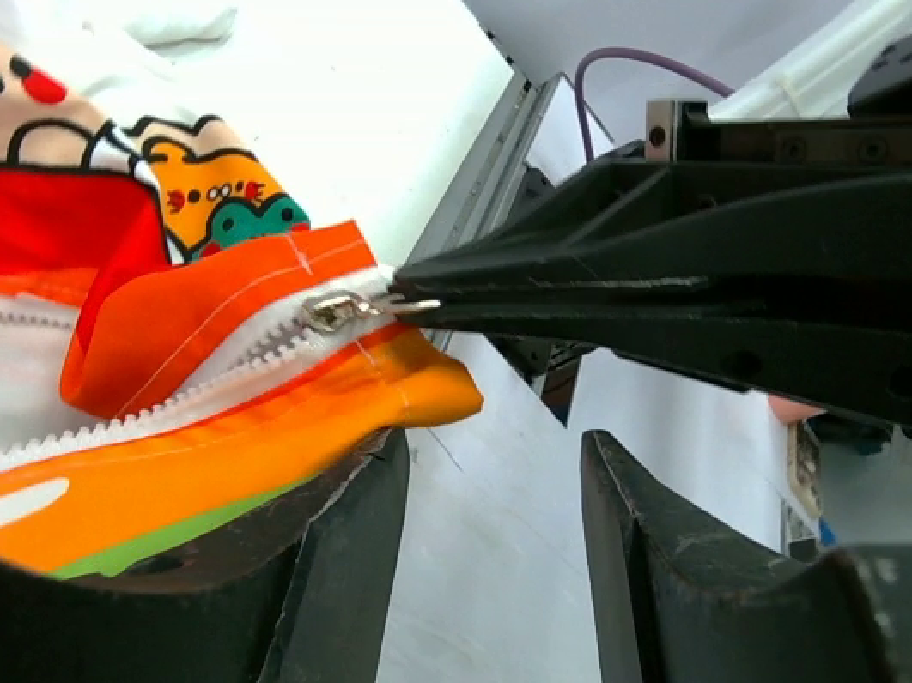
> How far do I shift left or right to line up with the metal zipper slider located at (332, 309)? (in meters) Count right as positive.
-0.037
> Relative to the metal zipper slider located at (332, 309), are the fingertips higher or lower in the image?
Lower.
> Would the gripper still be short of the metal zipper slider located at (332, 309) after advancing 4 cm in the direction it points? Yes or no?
No.
